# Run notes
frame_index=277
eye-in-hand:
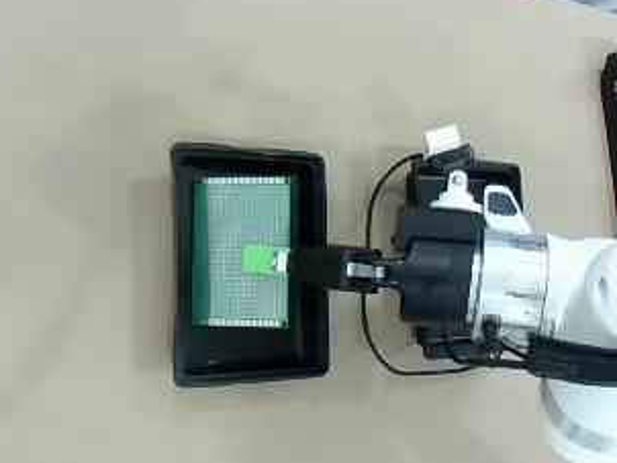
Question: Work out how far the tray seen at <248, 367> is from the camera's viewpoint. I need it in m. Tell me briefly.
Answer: It's about 0.594 m away.

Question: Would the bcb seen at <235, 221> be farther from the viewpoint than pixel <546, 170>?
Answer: No

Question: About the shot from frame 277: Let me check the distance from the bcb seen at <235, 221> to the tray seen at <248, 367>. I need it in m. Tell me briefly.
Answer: It comes to 0.123 m.

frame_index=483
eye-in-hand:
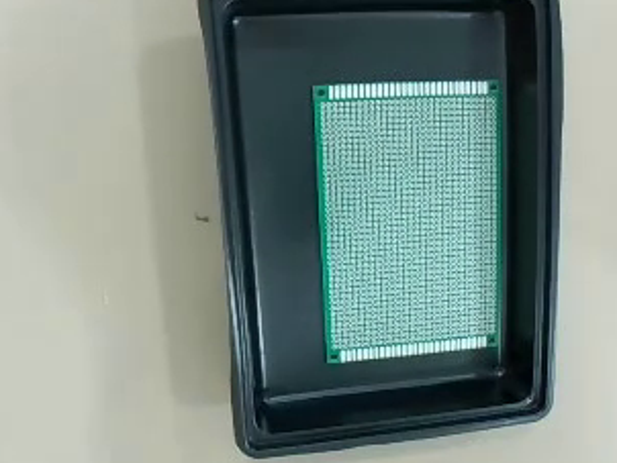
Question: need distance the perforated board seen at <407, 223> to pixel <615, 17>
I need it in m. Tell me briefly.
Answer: 0.137 m or so.

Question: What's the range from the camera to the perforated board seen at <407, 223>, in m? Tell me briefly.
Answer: Around 0.309 m.

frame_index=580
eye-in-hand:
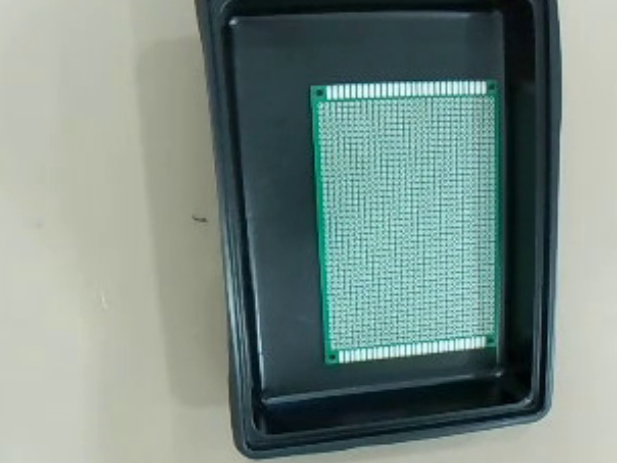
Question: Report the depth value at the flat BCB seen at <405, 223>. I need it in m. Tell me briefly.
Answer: Its depth is about 0.309 m.

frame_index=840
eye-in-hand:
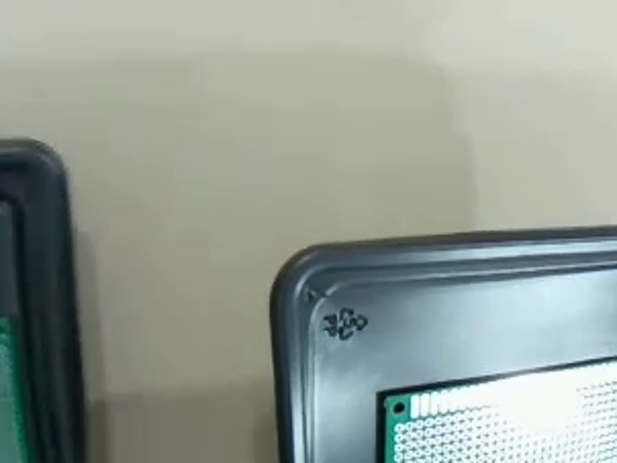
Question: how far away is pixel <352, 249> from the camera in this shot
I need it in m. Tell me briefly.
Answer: About 0.118 m.

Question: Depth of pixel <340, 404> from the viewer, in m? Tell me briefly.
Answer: Roughly 0.147 m.

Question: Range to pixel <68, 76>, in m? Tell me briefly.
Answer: Somewhere near 0.179 m.

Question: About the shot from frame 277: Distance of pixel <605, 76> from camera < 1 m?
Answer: Yes

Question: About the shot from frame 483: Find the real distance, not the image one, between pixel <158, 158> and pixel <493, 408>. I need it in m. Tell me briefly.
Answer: Looks like 0.177 m.

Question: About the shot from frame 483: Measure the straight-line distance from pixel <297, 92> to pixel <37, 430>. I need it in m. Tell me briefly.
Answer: Looks like 0.186 m.

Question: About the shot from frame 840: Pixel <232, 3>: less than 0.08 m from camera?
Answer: No

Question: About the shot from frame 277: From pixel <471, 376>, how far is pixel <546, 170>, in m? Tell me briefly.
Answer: roughly 0.250 m

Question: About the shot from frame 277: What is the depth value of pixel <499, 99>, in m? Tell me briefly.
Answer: About 0.770 m from the camera.

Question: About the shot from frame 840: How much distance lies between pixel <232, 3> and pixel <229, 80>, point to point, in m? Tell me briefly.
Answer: My estimate is 0.021 m.

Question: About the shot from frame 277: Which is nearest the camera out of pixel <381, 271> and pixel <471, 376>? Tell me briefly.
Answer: Pixel <381, 271> is closest.

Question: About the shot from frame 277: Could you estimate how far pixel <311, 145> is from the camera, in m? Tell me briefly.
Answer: Close to 0.658 m.

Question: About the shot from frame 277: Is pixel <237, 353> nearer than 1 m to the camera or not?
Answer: Yes

